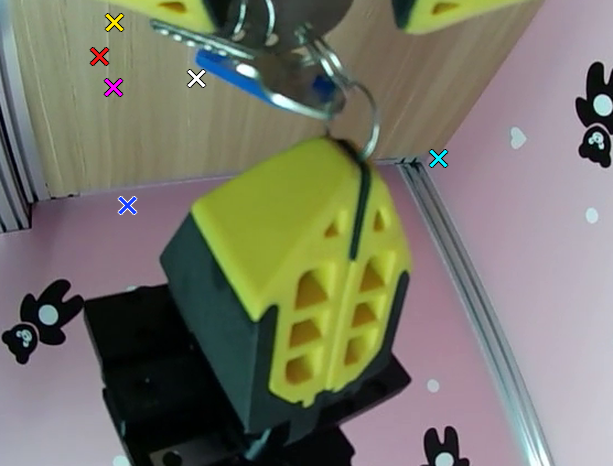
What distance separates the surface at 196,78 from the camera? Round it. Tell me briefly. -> 21 inches or so.
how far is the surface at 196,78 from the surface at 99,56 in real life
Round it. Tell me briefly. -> About 5 inches apart.
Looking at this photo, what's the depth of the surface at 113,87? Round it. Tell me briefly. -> About 19 inches from the camera.
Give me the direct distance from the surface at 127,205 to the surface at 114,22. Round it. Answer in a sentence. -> I get 14 inches.
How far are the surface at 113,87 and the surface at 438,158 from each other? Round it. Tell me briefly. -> Best guess: 25 inches.
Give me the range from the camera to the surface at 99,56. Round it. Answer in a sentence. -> I'd say 17 inches.
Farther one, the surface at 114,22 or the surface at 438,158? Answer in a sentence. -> The surface at 438,158 is farther.
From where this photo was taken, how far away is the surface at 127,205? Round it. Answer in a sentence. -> It's roughly 28 inches from the lens.
